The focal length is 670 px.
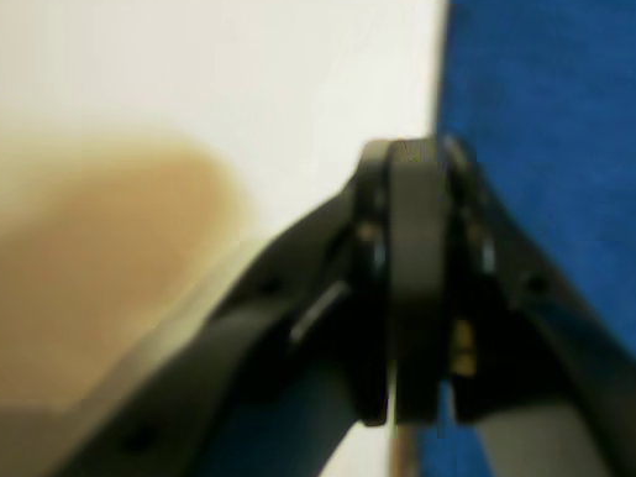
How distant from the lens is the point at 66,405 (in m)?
0.163

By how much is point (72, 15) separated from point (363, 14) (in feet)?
0.229

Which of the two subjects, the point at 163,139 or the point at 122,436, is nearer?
the point at 122,436

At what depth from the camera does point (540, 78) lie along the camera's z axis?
0.540 feet

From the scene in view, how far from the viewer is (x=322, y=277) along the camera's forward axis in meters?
0.089

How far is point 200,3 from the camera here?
0.548 feet

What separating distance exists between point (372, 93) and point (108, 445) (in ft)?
0.384

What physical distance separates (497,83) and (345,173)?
0.045 metres

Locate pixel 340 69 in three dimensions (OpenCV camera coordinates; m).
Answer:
(0.006, -0.042, 0.165)

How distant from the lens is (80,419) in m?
0.163

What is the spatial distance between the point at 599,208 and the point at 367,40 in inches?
2.87

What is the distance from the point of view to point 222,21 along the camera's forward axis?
16.7 centimetres

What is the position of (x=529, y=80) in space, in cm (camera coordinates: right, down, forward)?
(5.4, -4.0, 16.5)

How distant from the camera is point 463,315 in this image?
96 millimetres

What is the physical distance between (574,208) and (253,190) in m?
0.080

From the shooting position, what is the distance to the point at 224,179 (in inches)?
6.48

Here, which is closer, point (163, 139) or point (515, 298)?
point (515, 298)

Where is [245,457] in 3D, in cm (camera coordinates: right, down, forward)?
(-0.7, 2.3, 7.3)

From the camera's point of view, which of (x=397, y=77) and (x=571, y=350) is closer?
(x=571, y=350)

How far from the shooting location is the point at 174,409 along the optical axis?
0.070 meters
